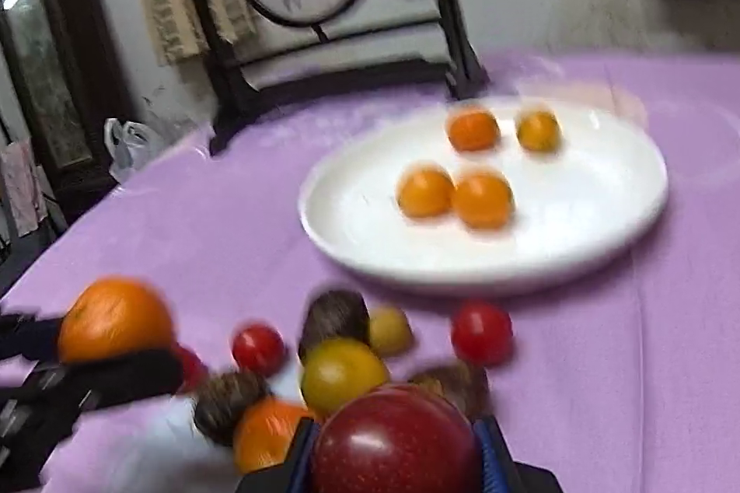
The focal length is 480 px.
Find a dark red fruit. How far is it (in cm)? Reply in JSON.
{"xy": [396, 463], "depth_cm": 9.1}
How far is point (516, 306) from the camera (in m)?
0.250
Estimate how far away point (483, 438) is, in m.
0.107
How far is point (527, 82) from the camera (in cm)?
50.0
